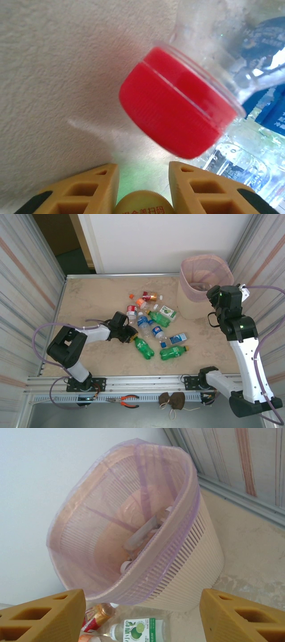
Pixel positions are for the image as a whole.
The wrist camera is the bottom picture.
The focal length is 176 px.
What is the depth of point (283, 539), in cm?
38.1
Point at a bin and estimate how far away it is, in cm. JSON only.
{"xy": [187, 494], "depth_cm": 19.4}
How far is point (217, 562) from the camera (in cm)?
37.7
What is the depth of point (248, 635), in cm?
5.5
